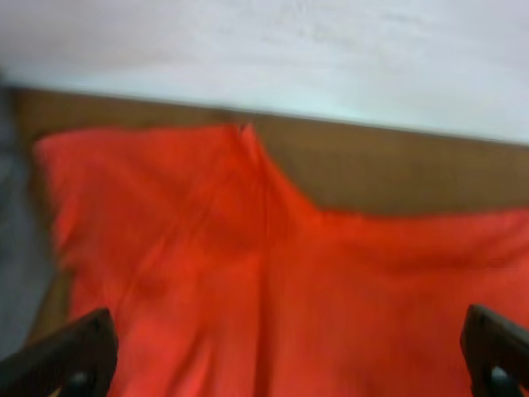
Keeping the wrinkled orange cloth @ (x=274, y=297) fixed, does the gripper need to slide rightward to come in line with it? (yes/no) -> no
Looking at this image, if the gripper moves 3.2 in forward, will the fingertips stop short of the wrinkled orange cloth @ (x=274, y=297)? (yes/no) -> yes
